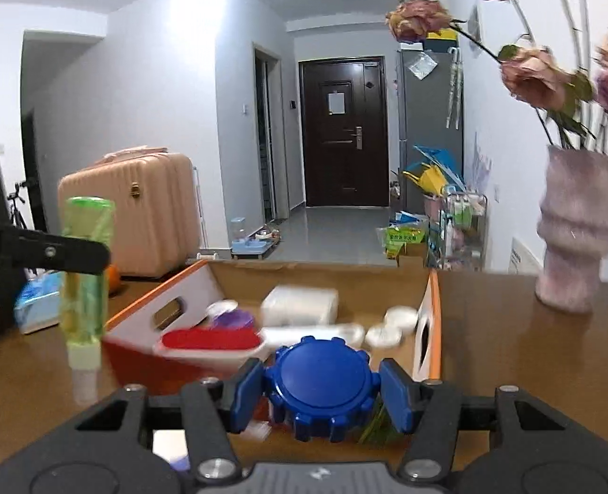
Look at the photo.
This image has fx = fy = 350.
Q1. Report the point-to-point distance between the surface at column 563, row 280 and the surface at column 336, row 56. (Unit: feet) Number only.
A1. 15.4

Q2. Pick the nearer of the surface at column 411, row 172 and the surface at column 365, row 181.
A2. surface at column 411, row 172

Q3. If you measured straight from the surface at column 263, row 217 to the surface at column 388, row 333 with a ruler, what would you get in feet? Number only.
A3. 11.4

